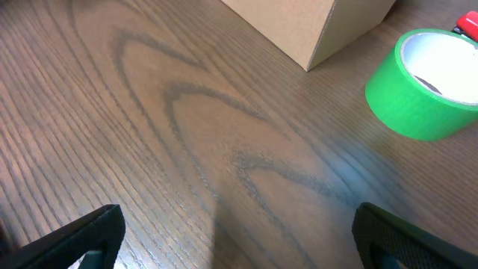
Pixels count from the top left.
### what sideways move puts the gripper in line with the green-edged tape roll?
151 mm right

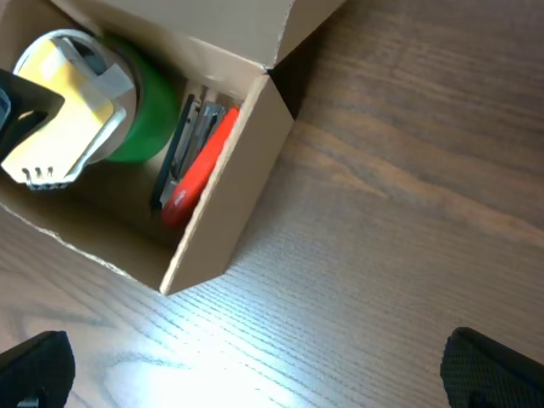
### what sideways move puts the gripper in line with the yellow notepad?
122 mm left

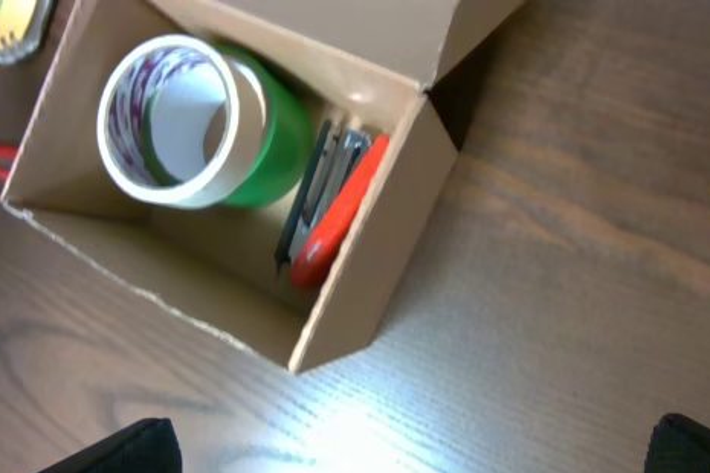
### what sideways move puts the gripper in line with the box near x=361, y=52?
21 mm left

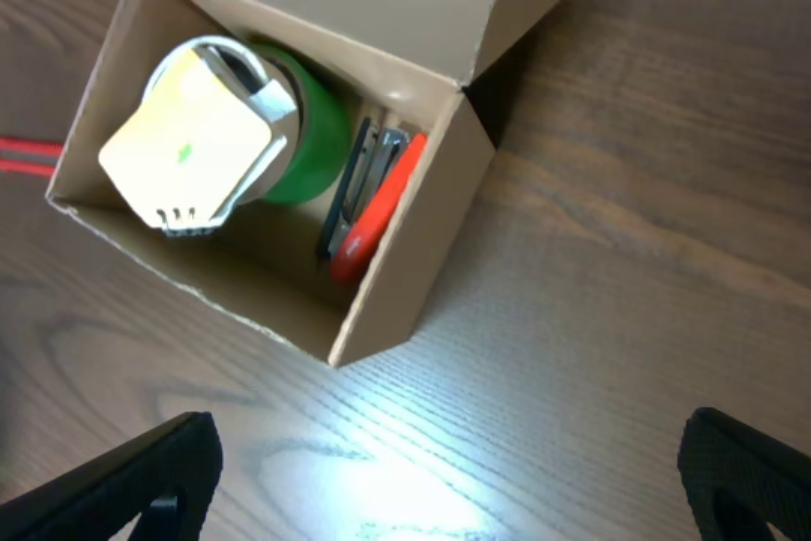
### what sideways move puts the gripper in line with the yellow notepad?
125 mm left

